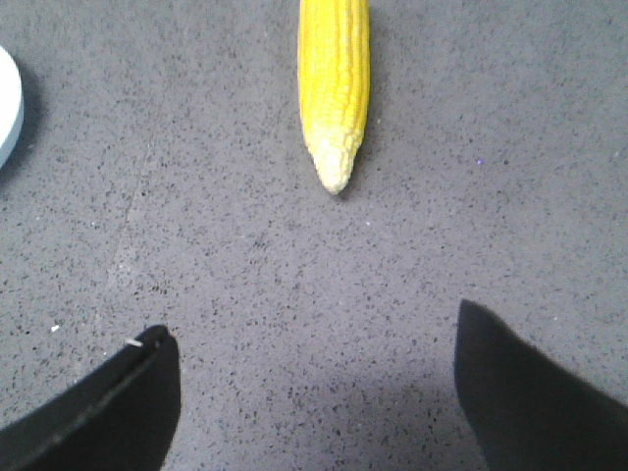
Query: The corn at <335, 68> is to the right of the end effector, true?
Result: Yes
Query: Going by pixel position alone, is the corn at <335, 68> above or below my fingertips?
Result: Above
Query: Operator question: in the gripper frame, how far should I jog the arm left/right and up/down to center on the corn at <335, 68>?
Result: Right: 0.4 inches, up: 2.2 inches
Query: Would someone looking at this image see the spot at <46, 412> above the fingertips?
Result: No
